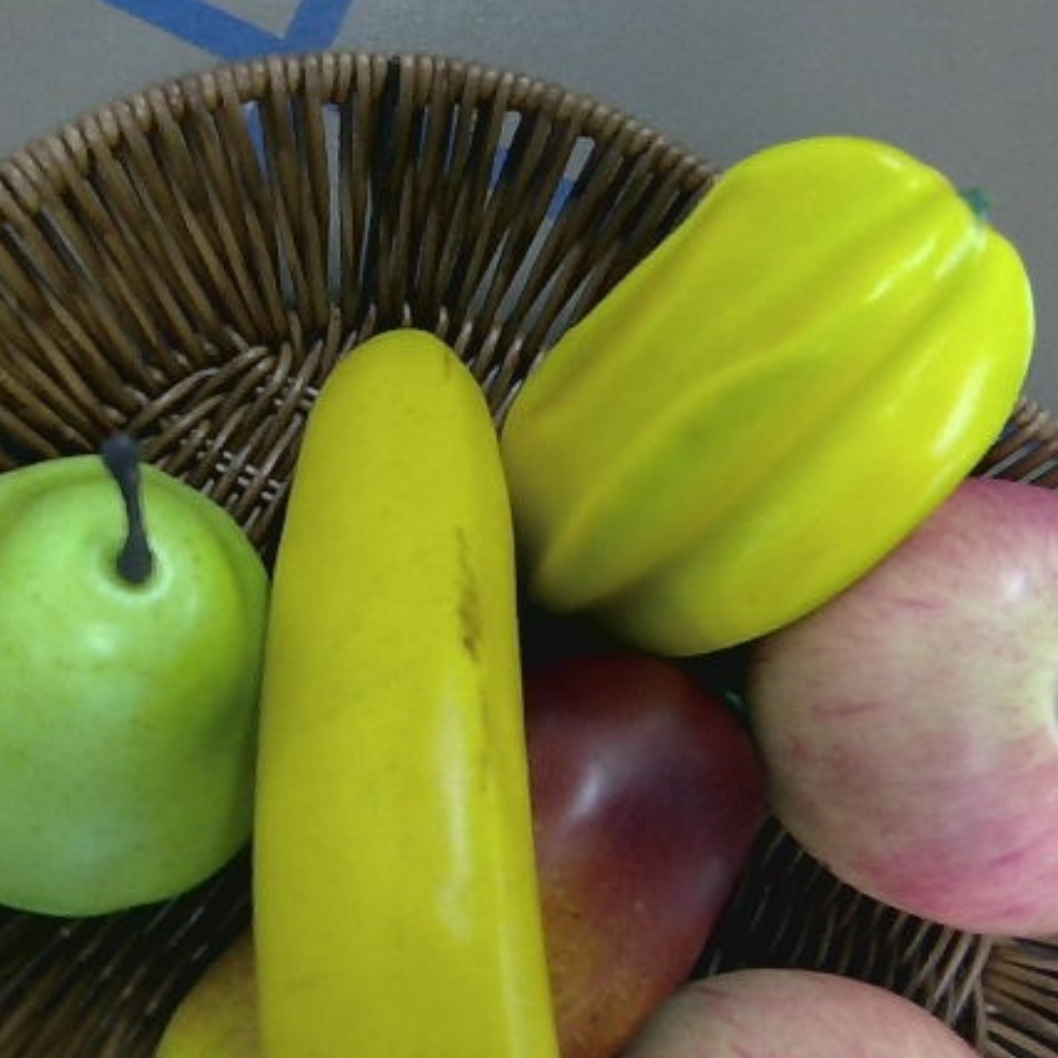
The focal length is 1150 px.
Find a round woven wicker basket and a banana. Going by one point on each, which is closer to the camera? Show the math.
Round woven wicker basket: at (162, 269), depth ≈ 22.0 cm
Banana: at (403, 992), depth ≈ 14.3 cm
Compare the depths: 14.3 < 22.0
Closer to the camera: banana
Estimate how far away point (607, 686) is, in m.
0.197
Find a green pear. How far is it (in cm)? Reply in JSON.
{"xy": [55, 699], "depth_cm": 15.3}
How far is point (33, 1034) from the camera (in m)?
0.204
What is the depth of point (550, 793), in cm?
18.4
